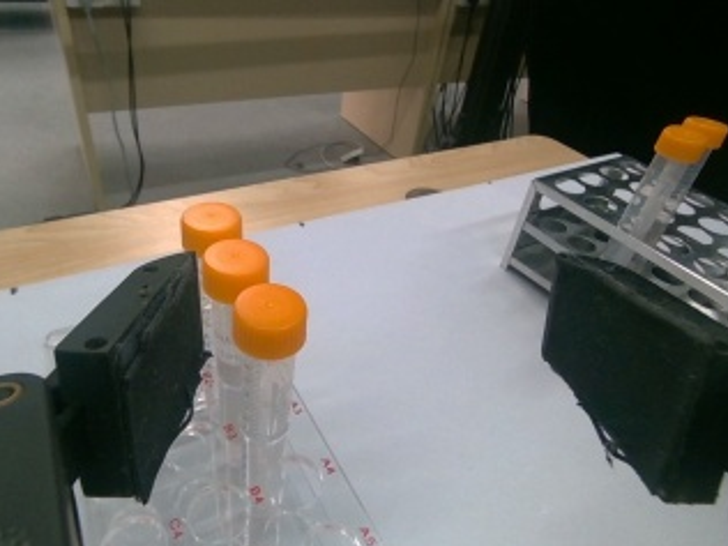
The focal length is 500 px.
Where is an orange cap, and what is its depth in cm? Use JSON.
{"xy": [270, 305], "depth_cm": 13.9}
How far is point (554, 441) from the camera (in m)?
0.256
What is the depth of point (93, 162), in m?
1.489
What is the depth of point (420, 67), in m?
1.683
